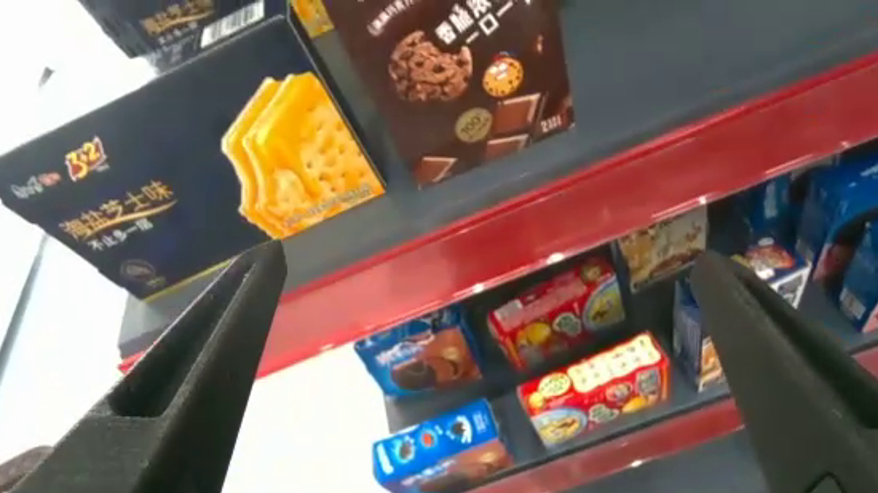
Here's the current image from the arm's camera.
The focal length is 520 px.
[request] Give me a length estimate for the cookie box @ (441, 455). Answer in a sentence.
[reply] End to end, the cookie box @ (441, 455) spans about 132 millimetres.
[request] How far is the cookie box @ (441, 455) from the cracker box @ (458, 61)? Answer in a sentence.
[reply] The direct distance between the cookie box @ (441, 455) and the cracker box @ (458, 61) works out to 393 millimetres.
